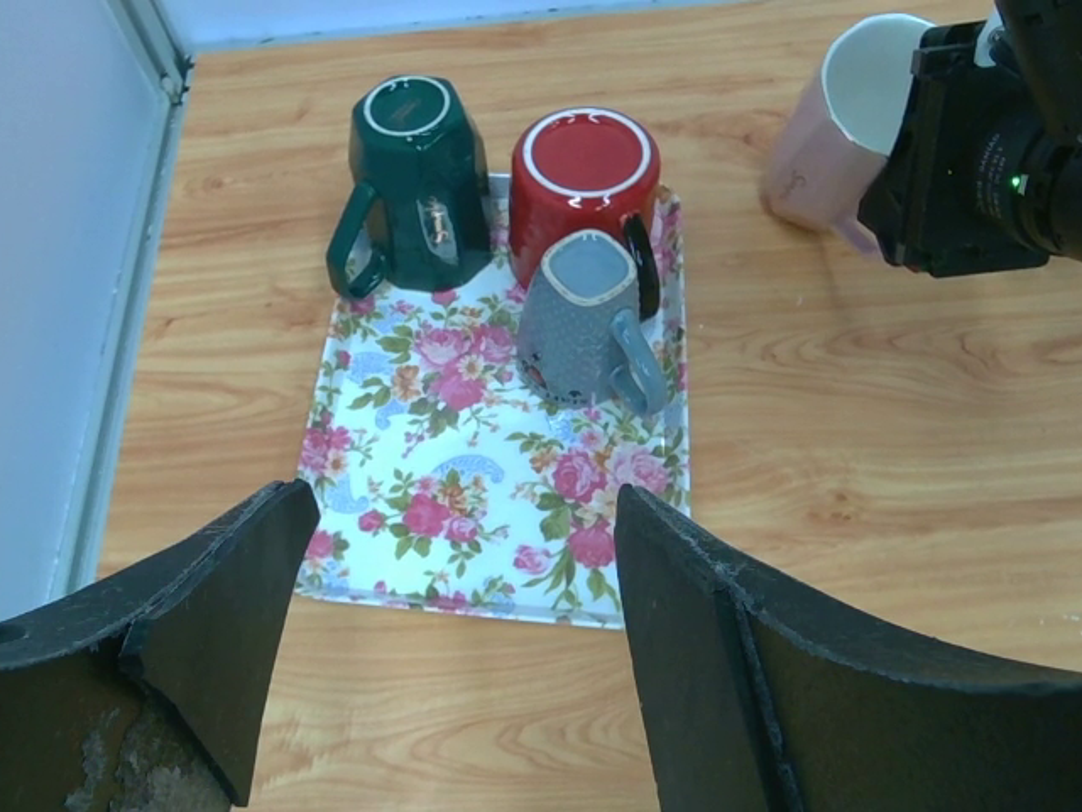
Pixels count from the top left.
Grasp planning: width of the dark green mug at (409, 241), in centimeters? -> 7.9 centimeters
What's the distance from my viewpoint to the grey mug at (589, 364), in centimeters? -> Around 38.8 centimeters.
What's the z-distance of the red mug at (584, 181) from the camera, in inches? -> 15.4 inches or so.
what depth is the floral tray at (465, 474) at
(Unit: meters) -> Estimated at 0.414 meters.
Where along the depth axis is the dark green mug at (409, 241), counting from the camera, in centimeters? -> Approximately 43.4 centimeters.
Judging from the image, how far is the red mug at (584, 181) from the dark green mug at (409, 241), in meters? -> ~0.108 meters
